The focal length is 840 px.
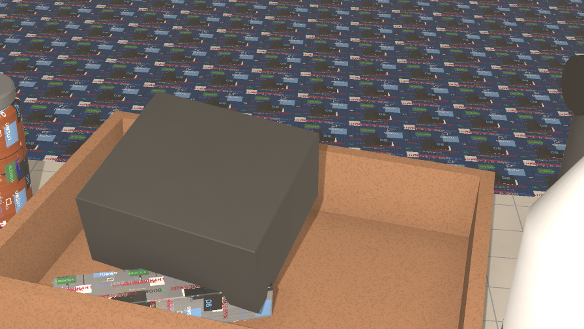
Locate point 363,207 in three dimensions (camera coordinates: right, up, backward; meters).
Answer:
(0.074, -0.045, -0.870)

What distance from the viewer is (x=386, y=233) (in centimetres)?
85.5

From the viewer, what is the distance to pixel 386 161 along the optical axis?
837 mm

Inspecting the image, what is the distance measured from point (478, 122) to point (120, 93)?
1.149m

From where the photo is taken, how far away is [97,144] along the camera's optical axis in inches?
33.02

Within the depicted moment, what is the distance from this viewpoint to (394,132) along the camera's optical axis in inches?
101.90

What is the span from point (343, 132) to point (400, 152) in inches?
7.77

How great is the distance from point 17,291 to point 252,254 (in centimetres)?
18.1

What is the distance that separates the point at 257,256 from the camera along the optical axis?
0.662m

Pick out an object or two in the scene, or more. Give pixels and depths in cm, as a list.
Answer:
- box (203,197): 69.5 cm

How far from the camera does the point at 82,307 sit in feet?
2.072

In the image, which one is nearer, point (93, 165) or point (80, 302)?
point (80, 302)

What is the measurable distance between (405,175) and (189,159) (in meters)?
0.230

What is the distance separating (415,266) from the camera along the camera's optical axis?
0.811m

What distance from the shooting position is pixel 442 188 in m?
0.836

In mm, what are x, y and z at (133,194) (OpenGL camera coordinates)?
(-131, -24, -698)

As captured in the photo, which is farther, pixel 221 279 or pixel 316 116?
pixel 316 116

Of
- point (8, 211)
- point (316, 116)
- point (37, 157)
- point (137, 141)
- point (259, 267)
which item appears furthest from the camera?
point (316, 116)
